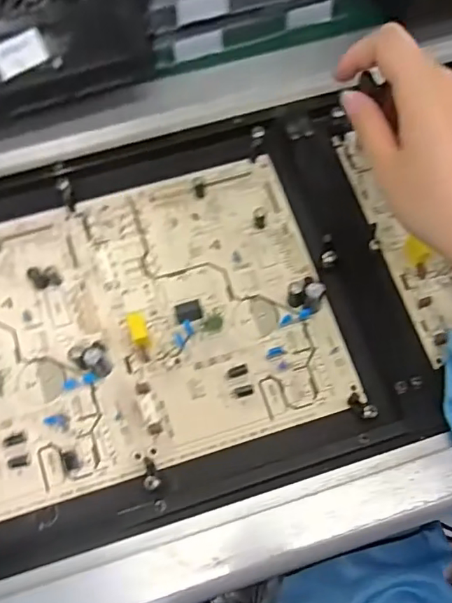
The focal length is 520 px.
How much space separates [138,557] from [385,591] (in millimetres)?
275

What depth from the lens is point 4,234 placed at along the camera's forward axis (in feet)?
1.295

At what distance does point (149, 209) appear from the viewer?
40.5 cm

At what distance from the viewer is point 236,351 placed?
0.348 m

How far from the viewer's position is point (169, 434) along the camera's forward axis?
321mm

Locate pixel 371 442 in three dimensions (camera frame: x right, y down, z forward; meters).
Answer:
(0.091, 0.090, 0.306)

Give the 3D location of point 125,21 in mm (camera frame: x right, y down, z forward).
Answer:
(-59, -158, 391)

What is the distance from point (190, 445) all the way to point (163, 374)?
51 mm

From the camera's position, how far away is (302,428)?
321 mm

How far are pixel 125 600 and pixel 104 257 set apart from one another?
229 millimetres

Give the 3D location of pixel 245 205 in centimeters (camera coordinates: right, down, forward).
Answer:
(1.5, -5.8, 40.5)

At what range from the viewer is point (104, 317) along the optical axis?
36.4 centimetres

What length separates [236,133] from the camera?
423 millimetres

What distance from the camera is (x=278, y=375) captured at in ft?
1.107

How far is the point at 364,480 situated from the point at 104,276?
221 mm

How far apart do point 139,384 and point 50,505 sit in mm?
93

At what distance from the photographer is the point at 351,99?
347 millimetres
